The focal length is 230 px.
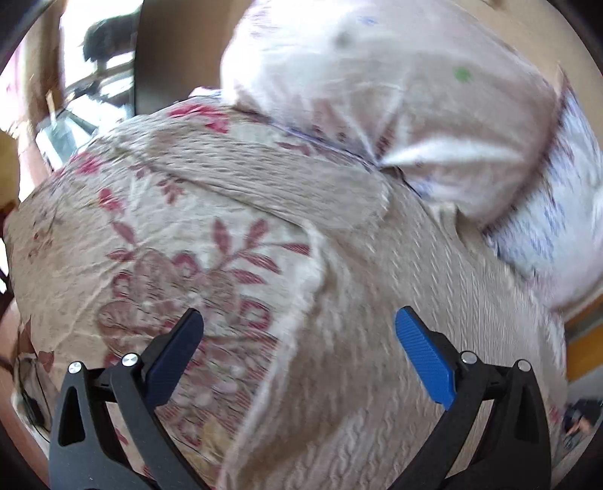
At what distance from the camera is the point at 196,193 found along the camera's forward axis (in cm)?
21.0

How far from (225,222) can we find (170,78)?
0.67m

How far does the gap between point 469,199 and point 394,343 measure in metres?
0.26

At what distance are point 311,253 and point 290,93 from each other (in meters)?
0.23

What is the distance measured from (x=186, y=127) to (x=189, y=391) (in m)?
0.32

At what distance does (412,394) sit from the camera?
14.9 cm

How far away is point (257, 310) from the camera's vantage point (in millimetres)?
162

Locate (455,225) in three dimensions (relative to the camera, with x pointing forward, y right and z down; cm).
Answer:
(30.1, 24.1, -3.4)

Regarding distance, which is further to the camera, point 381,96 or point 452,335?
point 381,96

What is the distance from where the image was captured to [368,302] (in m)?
0.19

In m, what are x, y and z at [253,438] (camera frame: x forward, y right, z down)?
(0.105, -0.029, 0.119)

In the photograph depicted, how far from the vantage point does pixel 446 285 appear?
234 mm

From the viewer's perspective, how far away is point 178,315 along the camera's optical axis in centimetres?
14.2

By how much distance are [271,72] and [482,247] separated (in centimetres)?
43.1

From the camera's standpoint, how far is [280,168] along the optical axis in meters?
0.27

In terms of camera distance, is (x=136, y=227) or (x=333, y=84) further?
(x=333, y=84)

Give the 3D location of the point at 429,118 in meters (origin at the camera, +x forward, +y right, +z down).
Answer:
(0.231, 0.167, -0.167)

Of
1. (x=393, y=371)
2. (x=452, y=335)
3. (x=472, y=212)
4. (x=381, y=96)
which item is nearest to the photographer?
(x=393, y=371)

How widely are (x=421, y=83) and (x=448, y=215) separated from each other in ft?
0.64

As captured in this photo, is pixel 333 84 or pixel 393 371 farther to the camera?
pixel 333 84

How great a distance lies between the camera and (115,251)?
0.491 ft

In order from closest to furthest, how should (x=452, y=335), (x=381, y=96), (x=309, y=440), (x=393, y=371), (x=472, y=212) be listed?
(x=309, y=440)
(x=393, y=371)
(x=452, y=335)
(x=381, y=96)
(x=472, y=212)

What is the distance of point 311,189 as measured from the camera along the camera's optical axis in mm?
260
